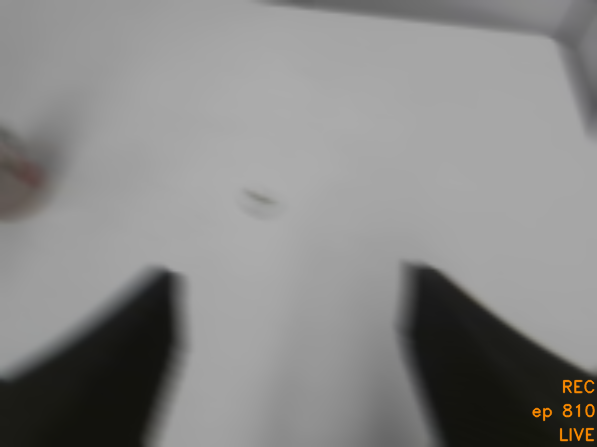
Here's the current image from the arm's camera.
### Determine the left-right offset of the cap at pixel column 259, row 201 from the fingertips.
2.9 cm to the left

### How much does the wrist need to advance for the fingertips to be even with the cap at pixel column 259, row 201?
29.3 cm

